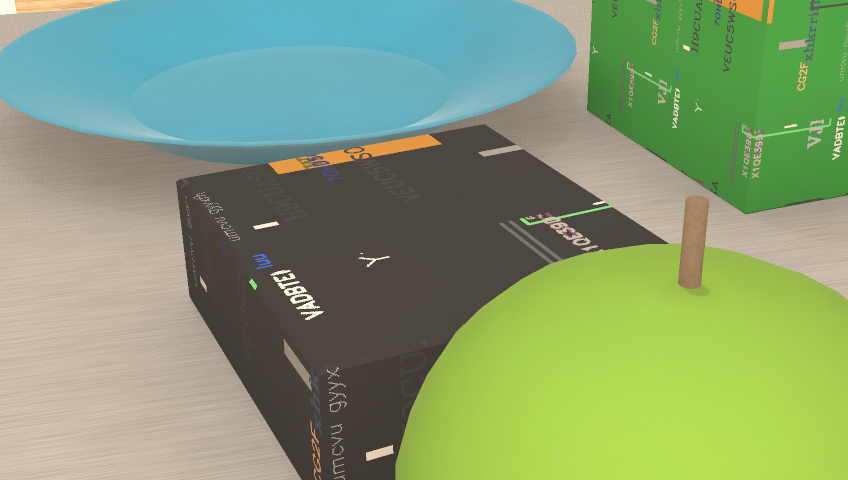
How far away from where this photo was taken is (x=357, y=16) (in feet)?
1.422

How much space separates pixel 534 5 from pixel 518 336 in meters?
0.379

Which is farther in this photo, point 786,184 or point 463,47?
point 463,47

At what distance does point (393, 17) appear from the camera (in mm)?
429

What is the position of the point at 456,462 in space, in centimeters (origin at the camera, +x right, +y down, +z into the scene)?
(0.3, 2.4, 12.4)

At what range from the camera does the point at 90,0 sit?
69.37 inches

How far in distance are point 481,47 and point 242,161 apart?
108mm

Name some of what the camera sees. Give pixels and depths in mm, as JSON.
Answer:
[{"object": "plate", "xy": [280, 71], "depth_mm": 396}]

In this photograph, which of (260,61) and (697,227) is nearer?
(697,227)

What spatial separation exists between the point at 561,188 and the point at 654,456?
5.07 inches

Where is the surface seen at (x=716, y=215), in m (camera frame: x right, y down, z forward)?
(0.075, -0.006, 0.294)

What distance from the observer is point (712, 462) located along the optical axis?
11.1cm

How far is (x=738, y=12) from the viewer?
282 millimetres

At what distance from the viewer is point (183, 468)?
0.202 m

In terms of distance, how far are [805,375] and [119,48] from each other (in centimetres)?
32.7

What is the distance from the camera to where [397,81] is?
384mm

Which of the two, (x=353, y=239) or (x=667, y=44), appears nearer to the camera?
(x=353, y=239)

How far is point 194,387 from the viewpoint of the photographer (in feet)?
0.739
